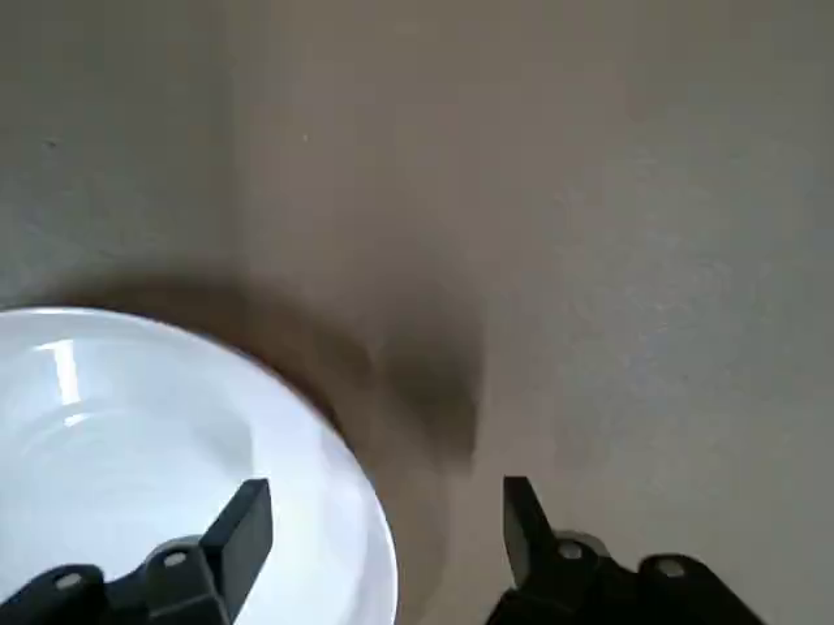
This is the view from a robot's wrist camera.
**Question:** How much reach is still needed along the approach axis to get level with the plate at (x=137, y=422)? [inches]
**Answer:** Approximately 0.6 inches.

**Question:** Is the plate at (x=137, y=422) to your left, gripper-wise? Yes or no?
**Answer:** yes

